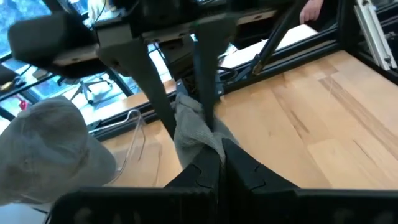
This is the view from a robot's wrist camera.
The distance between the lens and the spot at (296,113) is 38.8 cm.
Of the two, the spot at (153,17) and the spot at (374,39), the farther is the spot at (374,39).
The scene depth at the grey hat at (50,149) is 33.2 cm.
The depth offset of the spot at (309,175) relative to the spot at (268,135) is -7.5 cm.
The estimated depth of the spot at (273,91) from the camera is 45.0 cm.
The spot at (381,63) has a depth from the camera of 38.1 cm.
